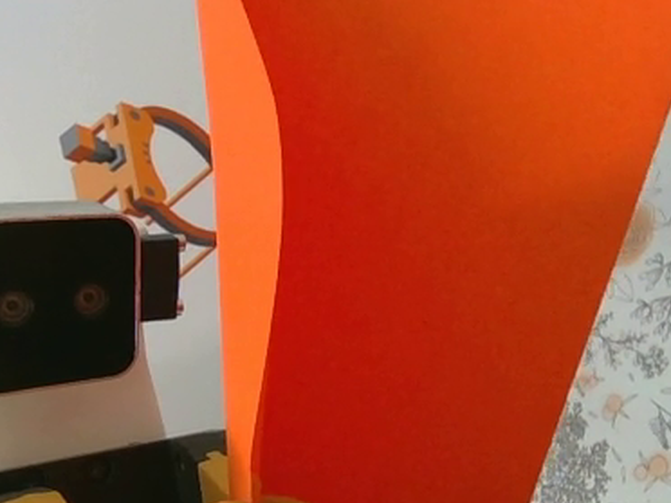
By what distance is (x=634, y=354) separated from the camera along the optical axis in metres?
0.414

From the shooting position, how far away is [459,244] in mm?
113

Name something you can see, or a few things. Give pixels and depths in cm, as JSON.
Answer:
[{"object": "paper", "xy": [430, 242], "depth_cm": 11.2}]

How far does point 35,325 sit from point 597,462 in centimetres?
34.2

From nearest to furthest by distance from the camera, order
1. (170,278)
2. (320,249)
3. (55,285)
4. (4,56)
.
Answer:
(320,249) < (55,285) < (170,278) < (4,56)

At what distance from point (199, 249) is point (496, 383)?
0.582 m

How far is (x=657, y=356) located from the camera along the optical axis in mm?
397

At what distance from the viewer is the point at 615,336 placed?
17.01 inches

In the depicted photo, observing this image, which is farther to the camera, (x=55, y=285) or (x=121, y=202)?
(x=121, y=202)

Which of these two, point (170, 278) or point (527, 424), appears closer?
point (527, 424)

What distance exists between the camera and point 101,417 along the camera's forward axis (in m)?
0.173

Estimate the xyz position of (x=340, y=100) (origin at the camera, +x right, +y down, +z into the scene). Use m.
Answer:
(0.000, -0.023, 0.110)

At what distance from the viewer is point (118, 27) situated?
635mm

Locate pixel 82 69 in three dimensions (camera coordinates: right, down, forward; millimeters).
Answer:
(-231, -166, 630)

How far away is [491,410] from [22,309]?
0.351 ft

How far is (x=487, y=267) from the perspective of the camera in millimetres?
115

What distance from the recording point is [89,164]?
0.642m

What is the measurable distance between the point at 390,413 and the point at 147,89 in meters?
0.591
